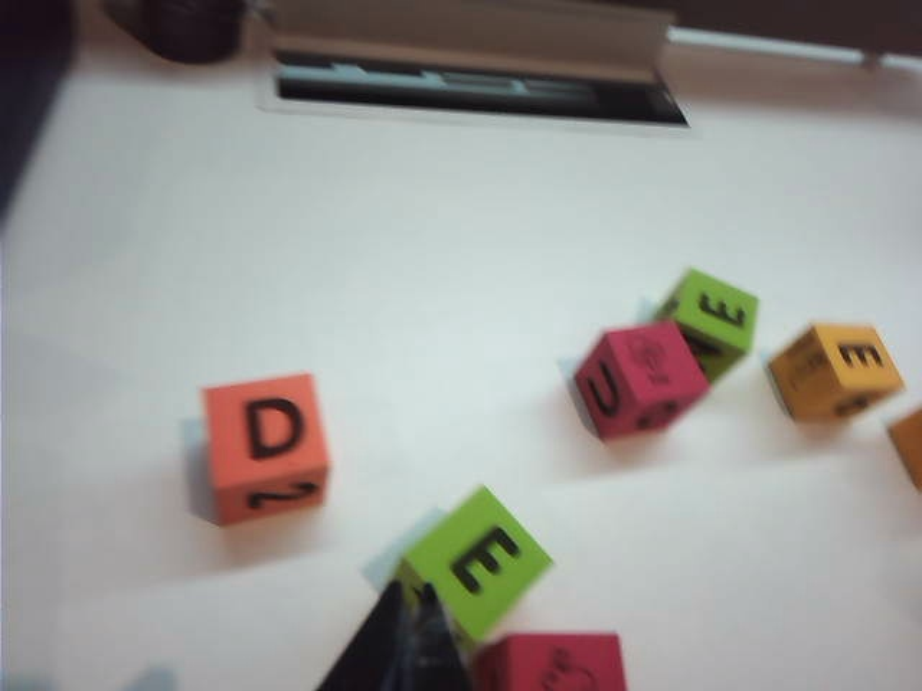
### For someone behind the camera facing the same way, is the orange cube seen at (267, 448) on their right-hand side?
no

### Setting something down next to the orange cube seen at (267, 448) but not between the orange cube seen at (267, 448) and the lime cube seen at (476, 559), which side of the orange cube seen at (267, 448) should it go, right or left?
left

